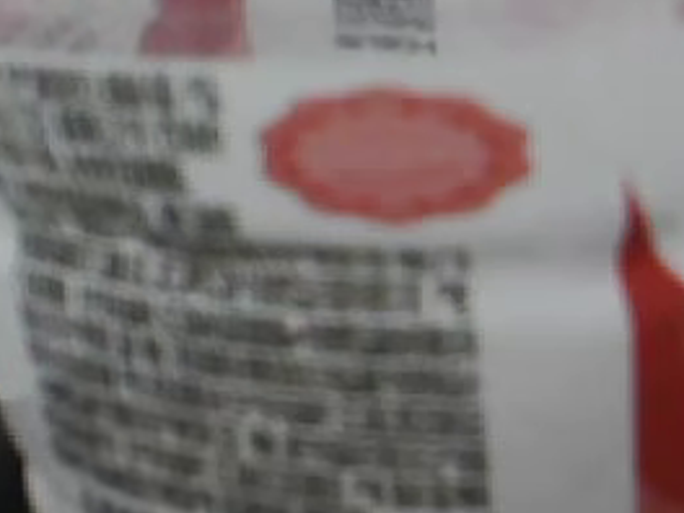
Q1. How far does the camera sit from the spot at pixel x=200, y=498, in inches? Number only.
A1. 3.1

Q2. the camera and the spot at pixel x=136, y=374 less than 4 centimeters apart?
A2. no

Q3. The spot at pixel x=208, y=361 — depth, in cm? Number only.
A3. 7.3

